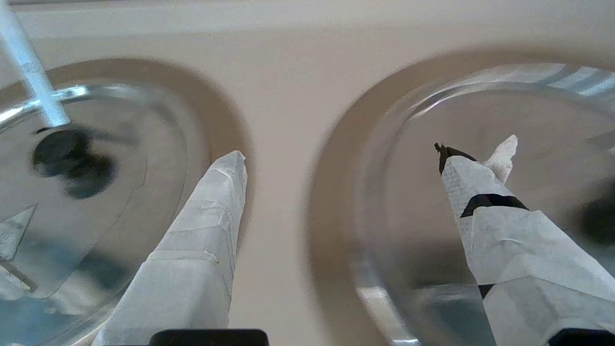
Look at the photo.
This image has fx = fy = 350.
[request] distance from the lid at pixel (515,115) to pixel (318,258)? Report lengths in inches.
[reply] I get 7.4 inches.
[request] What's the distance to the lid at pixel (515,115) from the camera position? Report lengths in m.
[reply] I'd say 0.260 meters.
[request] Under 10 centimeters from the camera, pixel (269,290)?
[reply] no
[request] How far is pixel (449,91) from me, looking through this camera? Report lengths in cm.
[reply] About 27.2 centimeters from the camera.
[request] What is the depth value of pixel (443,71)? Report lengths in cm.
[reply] 28.7 centimeters or so.
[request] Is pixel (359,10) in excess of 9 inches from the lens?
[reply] yes
